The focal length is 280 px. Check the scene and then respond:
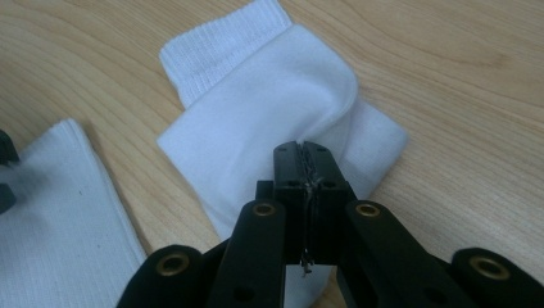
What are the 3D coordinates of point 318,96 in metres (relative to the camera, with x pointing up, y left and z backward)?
(0.021, -0.017, -0.099)

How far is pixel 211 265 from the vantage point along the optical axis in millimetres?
62

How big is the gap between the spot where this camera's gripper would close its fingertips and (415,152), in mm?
53

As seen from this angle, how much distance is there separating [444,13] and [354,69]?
5.5 centimetres

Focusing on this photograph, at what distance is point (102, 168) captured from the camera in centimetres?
13.5

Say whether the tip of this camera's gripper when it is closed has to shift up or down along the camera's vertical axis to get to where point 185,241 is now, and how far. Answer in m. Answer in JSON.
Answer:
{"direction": "down", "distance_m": 0.029}

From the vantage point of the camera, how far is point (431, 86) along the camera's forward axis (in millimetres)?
126

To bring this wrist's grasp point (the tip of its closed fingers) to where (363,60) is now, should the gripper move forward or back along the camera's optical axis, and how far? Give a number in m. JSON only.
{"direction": "forward", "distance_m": 0.023}

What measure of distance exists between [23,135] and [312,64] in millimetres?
163

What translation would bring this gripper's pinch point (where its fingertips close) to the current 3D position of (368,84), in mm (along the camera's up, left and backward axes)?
(42, -37, -19)

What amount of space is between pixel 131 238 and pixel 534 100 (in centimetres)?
18.1

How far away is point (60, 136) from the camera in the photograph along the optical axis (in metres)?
0.142

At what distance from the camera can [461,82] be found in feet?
0.408

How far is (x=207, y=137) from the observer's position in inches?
3.89

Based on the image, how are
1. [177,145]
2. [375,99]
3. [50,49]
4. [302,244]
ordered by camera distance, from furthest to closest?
[50,49] > [375,99] > [177,145] > [302,244]

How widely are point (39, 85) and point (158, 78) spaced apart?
78 mm

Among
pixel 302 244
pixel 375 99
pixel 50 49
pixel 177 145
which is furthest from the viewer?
pixel 50 49

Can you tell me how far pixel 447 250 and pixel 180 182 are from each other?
11.3 cm

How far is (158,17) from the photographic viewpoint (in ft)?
0.551

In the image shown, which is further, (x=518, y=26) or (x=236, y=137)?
(x=518, y=26)

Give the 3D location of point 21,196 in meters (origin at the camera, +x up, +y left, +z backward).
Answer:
(-0.021, 0.123, -0.136)

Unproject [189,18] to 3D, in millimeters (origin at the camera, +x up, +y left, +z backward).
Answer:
(80, 48, -163)

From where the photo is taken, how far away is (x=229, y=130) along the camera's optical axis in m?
0.099

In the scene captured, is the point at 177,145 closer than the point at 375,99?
Yes

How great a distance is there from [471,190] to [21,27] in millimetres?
276

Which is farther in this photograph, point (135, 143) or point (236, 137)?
point (135, 143)

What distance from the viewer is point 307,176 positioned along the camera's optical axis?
0.083 metres
